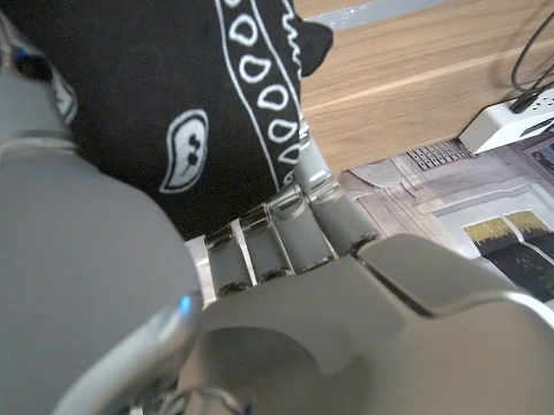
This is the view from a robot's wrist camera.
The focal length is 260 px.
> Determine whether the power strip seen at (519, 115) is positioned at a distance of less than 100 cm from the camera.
yes
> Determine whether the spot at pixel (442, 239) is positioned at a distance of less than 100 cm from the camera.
yes
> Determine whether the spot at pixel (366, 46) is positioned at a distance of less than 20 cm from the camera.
no
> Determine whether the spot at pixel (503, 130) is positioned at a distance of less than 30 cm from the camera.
no
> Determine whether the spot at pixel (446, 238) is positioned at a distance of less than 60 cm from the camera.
yes
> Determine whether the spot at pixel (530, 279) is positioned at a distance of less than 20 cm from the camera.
no
